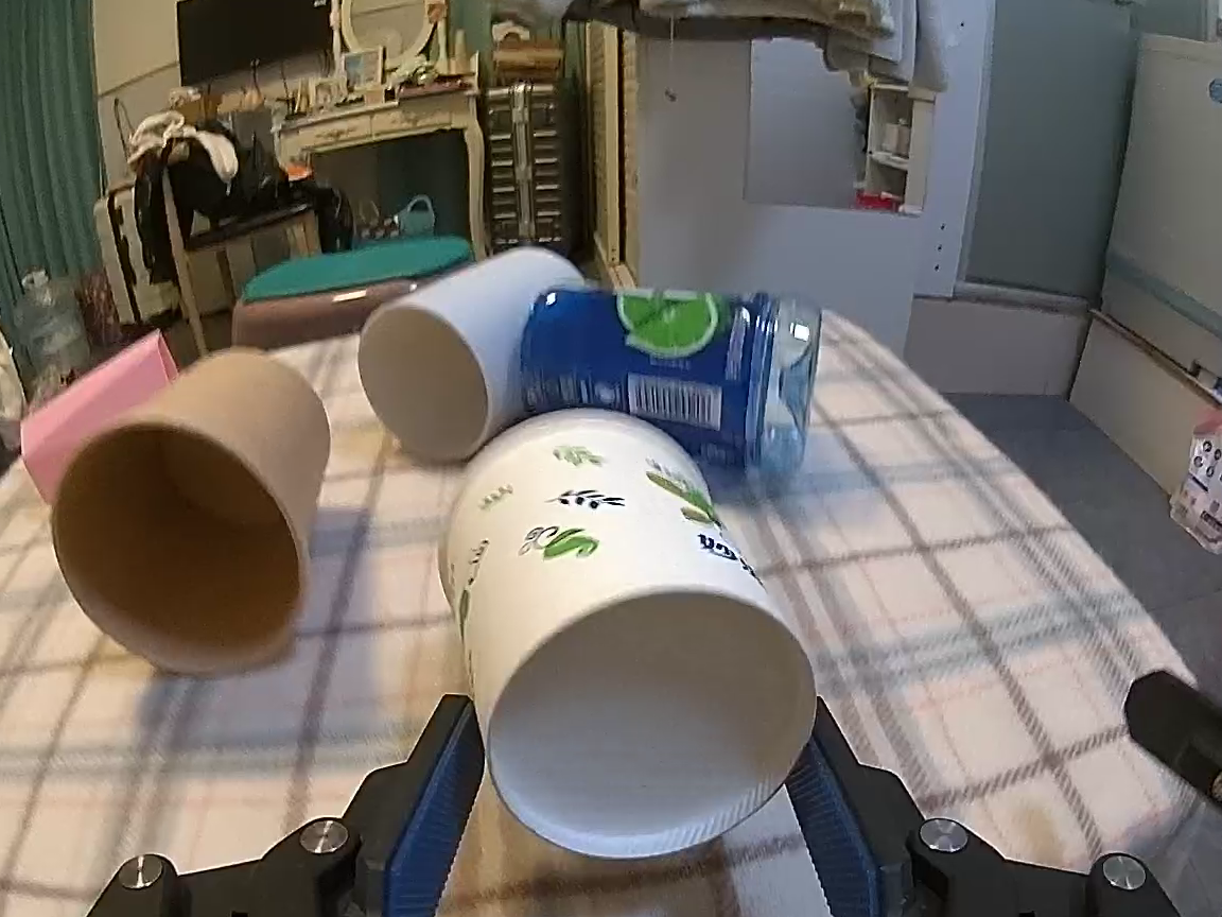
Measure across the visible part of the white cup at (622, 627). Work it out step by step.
Actual span ≈ 4.7 cm
Opposite edges: (478, 714), (740, 557)
Apparent span = √((740 - 478)² + (714 - 557)²) = 305 px
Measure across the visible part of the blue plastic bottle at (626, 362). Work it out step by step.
Actual span ≈ 11.0 cm
Opposite edges: (521, 346), (811, 390)
Apparent span = √((811 - 521)² + (390 - 346)²) = 293 px
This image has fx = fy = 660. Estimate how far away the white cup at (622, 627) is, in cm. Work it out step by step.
Depth = focal length · actual span / apparent span = 660 · 4.7 / 305 = 10.2 cm
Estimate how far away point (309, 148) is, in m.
1.794
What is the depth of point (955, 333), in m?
1.356
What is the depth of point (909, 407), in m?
0.306
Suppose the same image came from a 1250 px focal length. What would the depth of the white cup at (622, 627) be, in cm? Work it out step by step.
Depth = focal length · actual span / apparent span = 1250 · 4.7 / 305 = 19.3 cm
